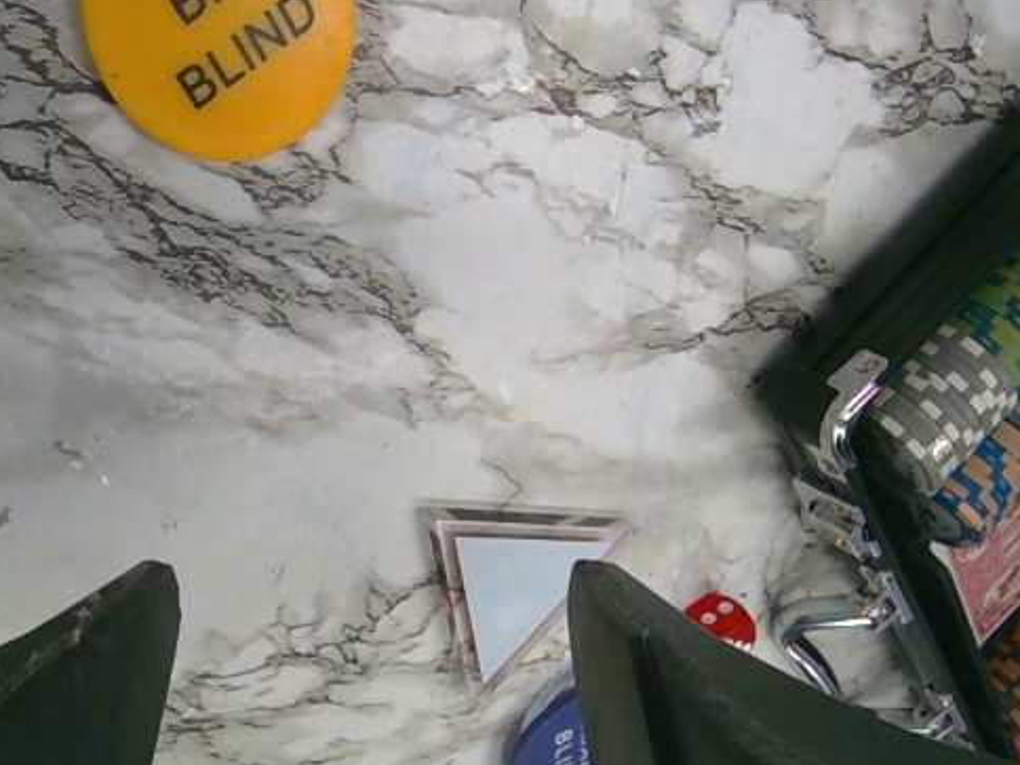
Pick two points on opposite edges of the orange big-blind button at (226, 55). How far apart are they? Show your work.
Actual span ~ 4.6 cm
Edge pixels: (93, 55), (350, 55)
Span in the image = 350 - 93 = 257 px
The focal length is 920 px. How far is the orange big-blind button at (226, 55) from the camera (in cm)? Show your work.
Depth = focal length * actual span / span in the image = 920 * 4.6 / 257 = 16.5 cm
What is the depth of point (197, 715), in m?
0.23
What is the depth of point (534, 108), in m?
0.20
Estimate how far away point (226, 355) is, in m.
0.19
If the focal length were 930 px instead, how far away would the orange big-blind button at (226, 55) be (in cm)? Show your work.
Depth = focal length * actual span / span in the image = 930 * 4.6 / 257 = 16.6 cm
